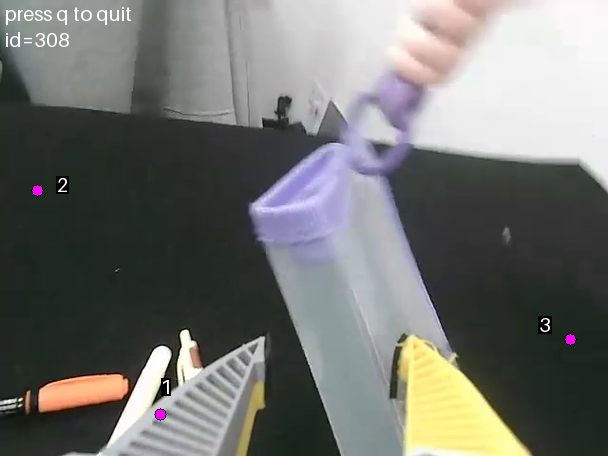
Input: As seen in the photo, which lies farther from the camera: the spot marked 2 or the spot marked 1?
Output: the spot marked 2
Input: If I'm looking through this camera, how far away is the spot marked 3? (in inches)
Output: 14.8 inches
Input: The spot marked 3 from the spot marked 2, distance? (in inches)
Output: 17.9 inches
